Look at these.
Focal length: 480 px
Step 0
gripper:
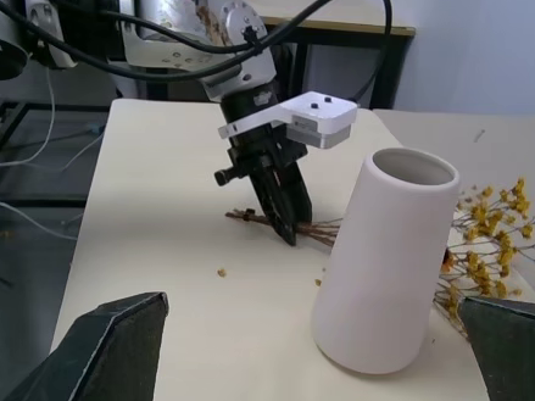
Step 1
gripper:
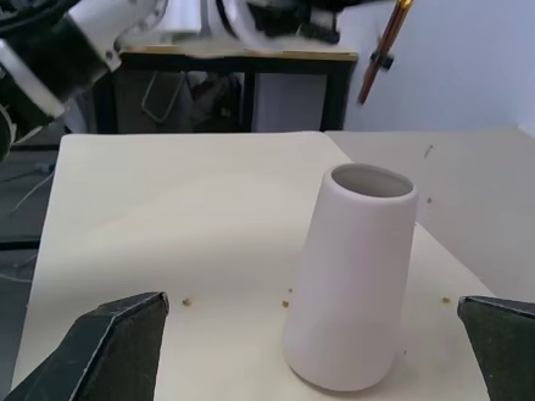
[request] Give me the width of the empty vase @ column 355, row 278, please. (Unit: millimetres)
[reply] approximately 70 millimeters
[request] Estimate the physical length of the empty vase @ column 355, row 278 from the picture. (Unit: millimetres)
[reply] approximately 147 millimeters
